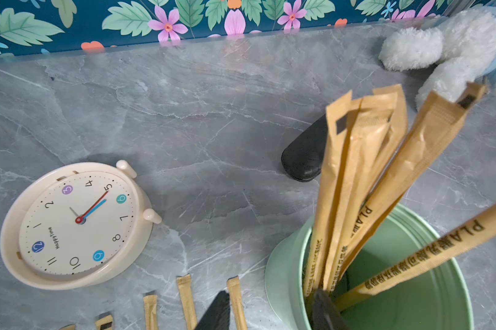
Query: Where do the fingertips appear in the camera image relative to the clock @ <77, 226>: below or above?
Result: The fingertips appear below the clock @ <77, 226> in the camera image.
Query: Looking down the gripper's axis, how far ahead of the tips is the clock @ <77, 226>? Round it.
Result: The clock @ <77, 226>: 11 centimeters.
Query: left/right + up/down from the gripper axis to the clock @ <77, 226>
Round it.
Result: Move 21 centimeters left and 5 centimeters down.
